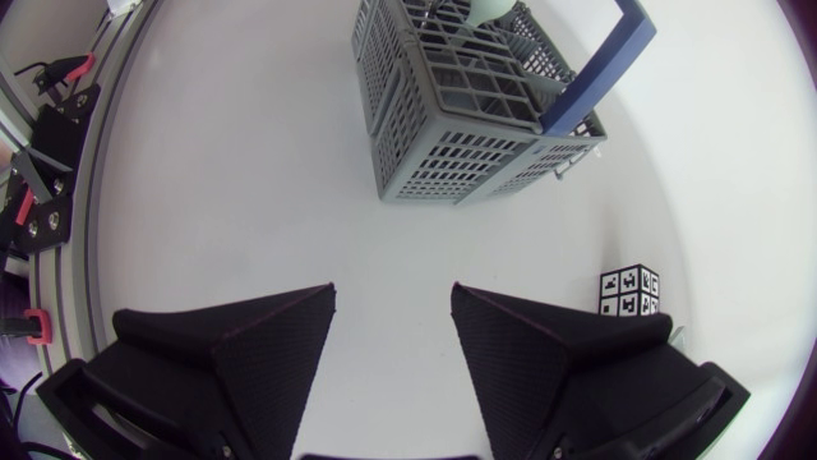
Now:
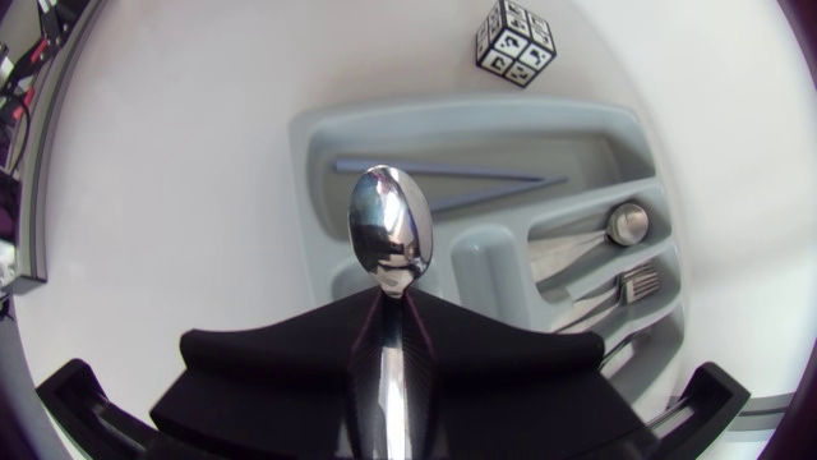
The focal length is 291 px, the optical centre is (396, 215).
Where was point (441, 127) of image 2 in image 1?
hidden
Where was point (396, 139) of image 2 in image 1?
hidden
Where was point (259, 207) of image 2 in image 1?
out of view
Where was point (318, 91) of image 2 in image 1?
hidden
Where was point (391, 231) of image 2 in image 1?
out of view
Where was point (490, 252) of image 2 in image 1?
out of view
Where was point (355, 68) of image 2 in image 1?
hidden
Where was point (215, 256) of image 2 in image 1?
out of view
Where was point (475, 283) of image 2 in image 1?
out of view
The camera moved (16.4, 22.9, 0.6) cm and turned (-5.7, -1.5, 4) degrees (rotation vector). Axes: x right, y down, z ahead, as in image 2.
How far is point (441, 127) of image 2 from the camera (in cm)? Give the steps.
In image 1: hidden, so can't triangulate
Depth by eye ≈ 19.9 cm
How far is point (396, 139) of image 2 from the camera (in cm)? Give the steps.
In image 1: hidden, so can't triangulate
Depth by eye ≈ 19.9 cm
